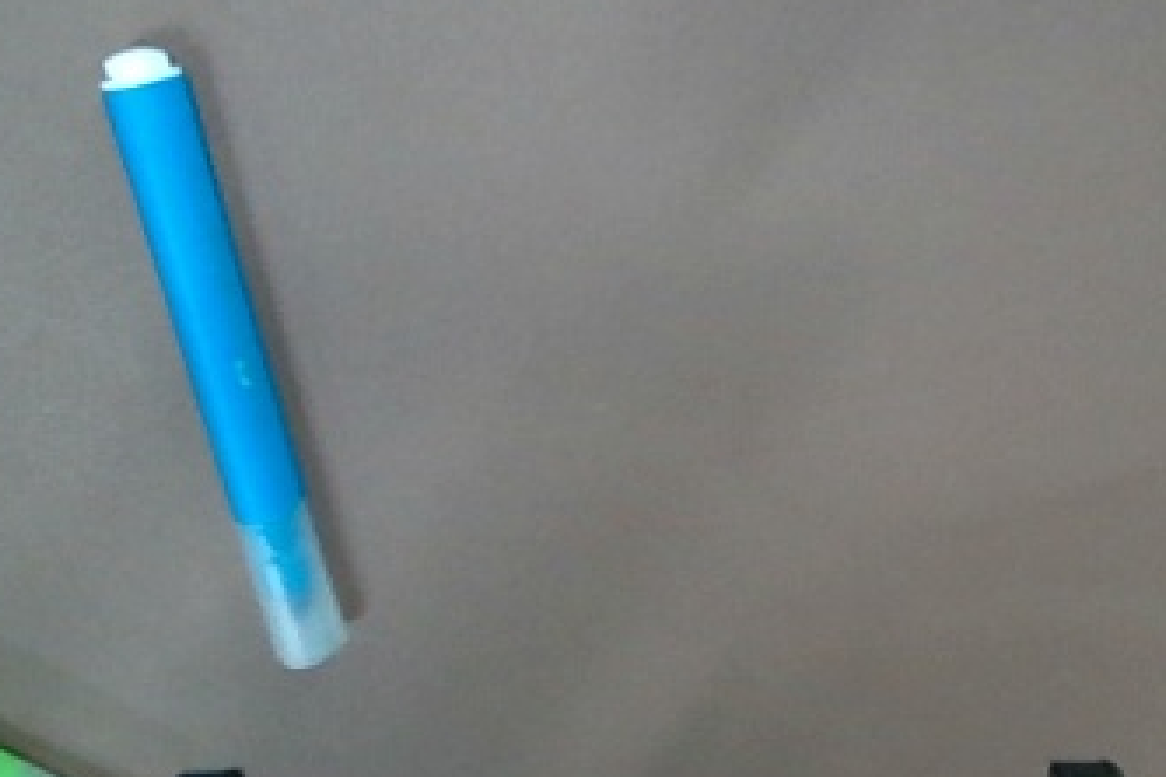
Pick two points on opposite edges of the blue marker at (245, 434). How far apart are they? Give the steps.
True size ≈ 13.5 cm
Endpoints: (135, 51), (311, 663)
Size in the image = √((311 - 135)² + (663 - 51)²) = 637 px
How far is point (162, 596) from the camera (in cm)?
29.4
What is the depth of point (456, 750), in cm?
31.5
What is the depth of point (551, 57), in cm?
27.8
